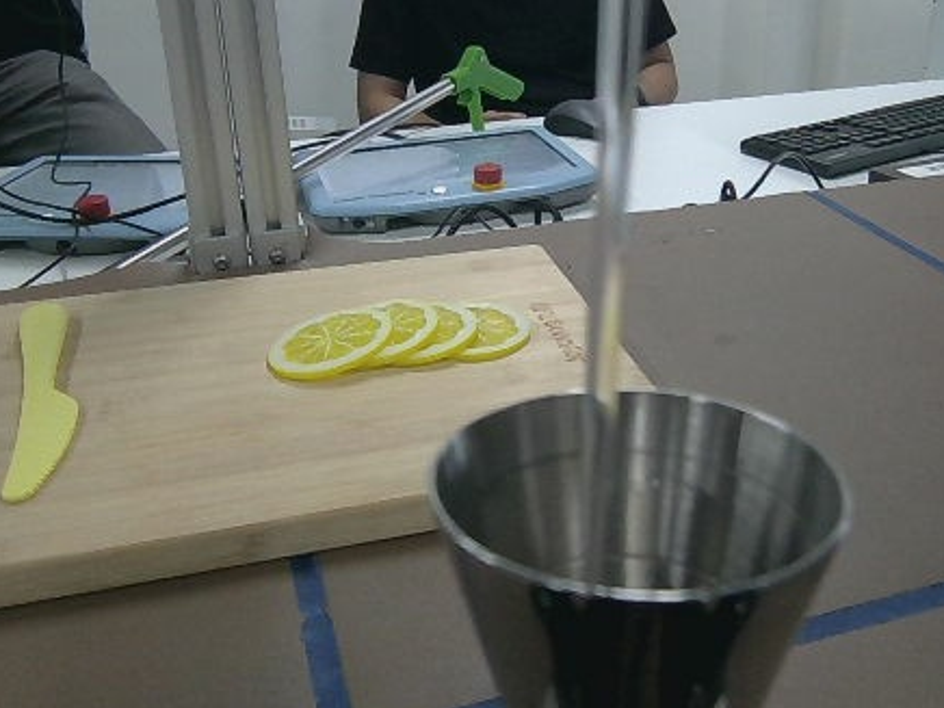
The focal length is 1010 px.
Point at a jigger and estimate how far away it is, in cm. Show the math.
Pixel: (635, 633)
Endpoints: (464, 593), (813, 593)
Size in pixels = 813 - 464 = 349 px
True size ≈ 3.7 cm
Depth = focal length * true size / size in pixels = 1010 * 3.7 / 349 = 10.7 cm
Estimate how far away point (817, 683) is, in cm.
30.9
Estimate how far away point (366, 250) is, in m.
0.64
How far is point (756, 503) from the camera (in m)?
0.13
